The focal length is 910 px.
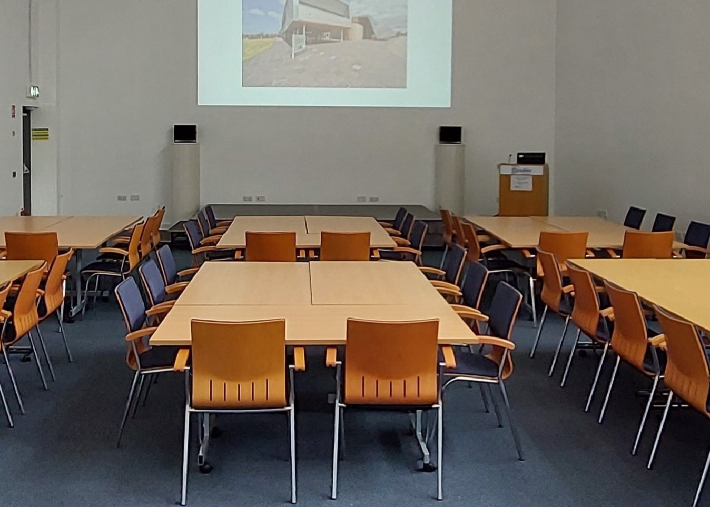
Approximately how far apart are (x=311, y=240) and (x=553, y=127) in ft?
21.7

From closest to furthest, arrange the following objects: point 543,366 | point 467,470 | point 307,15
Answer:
point 467,470 < point 543,366 < point 307,15

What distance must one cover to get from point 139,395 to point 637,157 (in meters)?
6.87

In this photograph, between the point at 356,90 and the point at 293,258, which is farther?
the point at 356,90

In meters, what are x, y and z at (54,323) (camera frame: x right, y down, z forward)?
(-2.56, 0.60, 7.71)

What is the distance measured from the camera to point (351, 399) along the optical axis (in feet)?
13.3

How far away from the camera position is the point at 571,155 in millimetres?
12638

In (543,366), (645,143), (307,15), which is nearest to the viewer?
(543,366)

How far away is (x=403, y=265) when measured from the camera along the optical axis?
617 cm

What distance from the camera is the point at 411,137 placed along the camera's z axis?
13.2 meters

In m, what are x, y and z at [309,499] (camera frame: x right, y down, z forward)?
(-0.20, 1.09, 4.08)

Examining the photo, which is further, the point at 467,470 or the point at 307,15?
the point at 307,15

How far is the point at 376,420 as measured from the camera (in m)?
5.18

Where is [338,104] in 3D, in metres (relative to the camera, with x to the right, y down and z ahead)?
(-0.23, -2.13, 12.98)

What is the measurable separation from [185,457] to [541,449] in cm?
191

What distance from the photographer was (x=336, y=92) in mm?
12961

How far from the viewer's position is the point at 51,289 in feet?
19.4

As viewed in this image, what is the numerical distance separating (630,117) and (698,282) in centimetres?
556

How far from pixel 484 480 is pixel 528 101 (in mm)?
9702

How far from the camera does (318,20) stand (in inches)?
504

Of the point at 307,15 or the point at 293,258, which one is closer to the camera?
the point at 293,258

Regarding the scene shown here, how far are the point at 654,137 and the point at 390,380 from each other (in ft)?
22.4

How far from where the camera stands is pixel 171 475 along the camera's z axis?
4.34 meters
